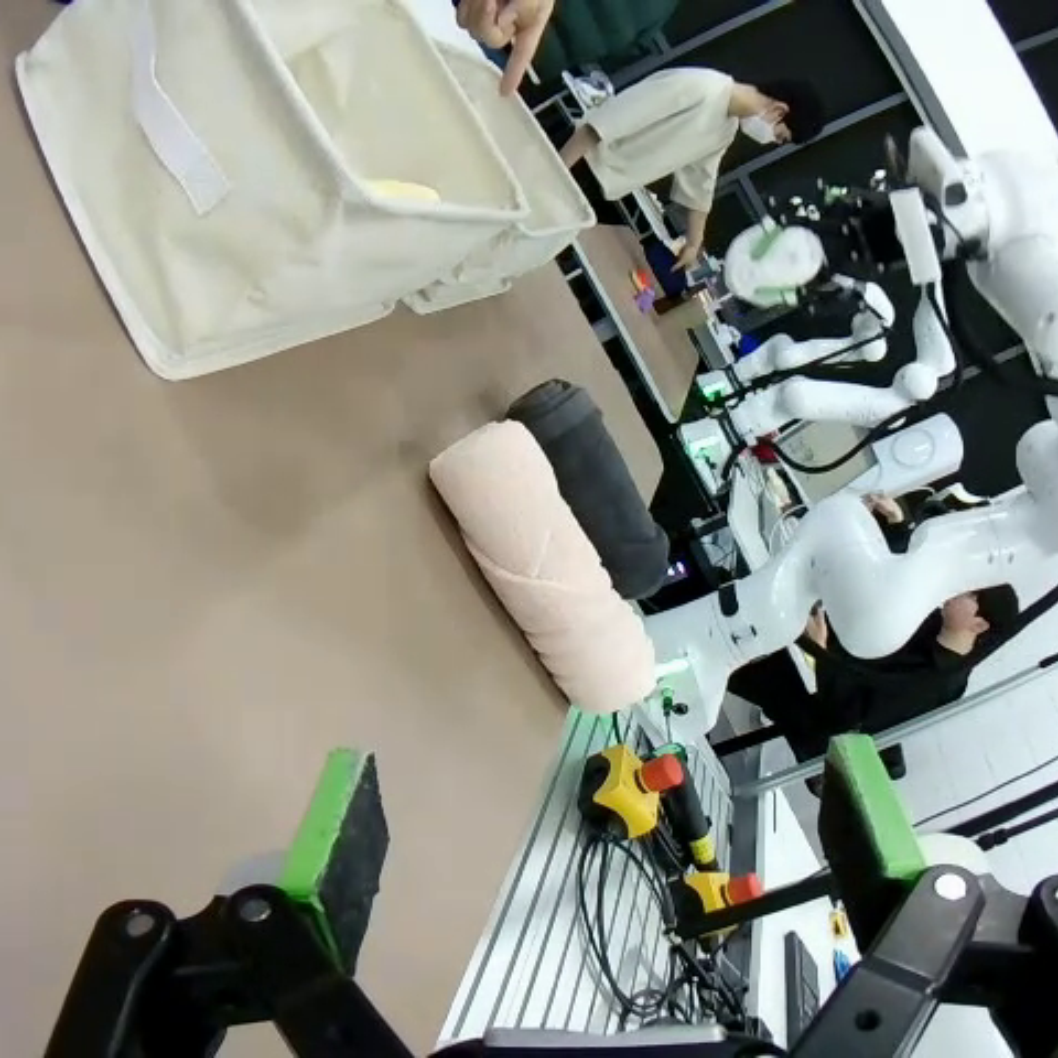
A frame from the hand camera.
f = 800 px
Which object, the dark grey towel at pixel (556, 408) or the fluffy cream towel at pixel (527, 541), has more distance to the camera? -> The dark grey towel, I'd say.
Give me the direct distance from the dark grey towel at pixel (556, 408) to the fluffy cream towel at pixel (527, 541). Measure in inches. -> It's about 7.0 inches.
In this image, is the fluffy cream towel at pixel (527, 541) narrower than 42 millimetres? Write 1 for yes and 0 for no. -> 0
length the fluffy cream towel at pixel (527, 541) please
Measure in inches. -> around 8.4 inches
